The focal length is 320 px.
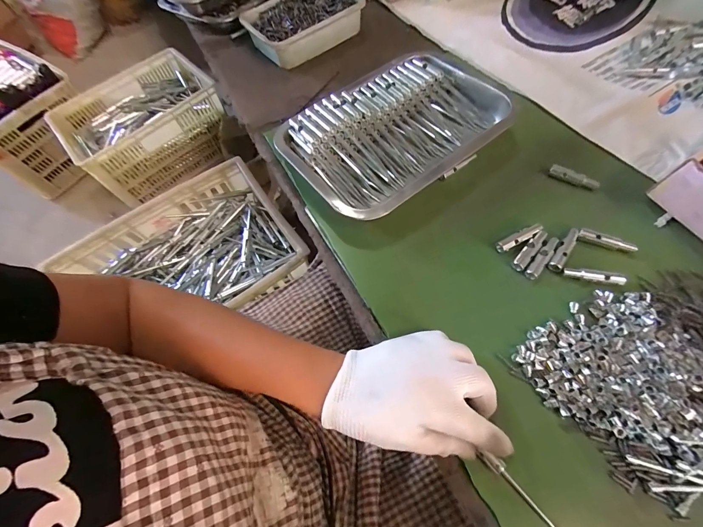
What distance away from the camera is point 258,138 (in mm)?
432

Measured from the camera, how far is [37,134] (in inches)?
38.40

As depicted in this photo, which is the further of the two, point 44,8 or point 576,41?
point 44,8

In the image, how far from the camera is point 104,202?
4.049 ft

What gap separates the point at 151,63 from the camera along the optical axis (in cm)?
107.2

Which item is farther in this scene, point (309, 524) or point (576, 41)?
point (576, 41)

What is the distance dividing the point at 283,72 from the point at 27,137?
100.0 centimetres

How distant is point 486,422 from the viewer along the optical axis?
0.775 ft

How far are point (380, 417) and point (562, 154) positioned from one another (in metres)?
0.340

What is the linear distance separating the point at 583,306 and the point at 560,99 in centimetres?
28.6

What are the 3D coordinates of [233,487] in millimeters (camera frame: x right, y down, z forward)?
(-69, 132, 190)

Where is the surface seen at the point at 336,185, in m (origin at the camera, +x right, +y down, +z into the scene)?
(-0.017, -0.091, 0.376)

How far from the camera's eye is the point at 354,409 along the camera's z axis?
236 millimetres

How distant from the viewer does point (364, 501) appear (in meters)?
0.353

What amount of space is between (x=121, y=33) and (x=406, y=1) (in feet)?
4.900

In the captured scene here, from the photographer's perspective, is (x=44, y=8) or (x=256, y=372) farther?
(x=44, y=8)

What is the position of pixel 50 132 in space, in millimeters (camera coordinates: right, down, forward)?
(-913, -397, 979)

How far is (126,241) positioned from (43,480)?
0.781 metres

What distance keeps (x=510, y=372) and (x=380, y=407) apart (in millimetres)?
127

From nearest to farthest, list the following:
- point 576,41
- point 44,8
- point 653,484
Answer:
1. point 653,484
2. point 576,41
3. point 44,8

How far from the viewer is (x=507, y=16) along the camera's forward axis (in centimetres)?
49.4

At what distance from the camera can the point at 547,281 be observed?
1.025 ft

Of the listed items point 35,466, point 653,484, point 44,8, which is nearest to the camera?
point 35,466
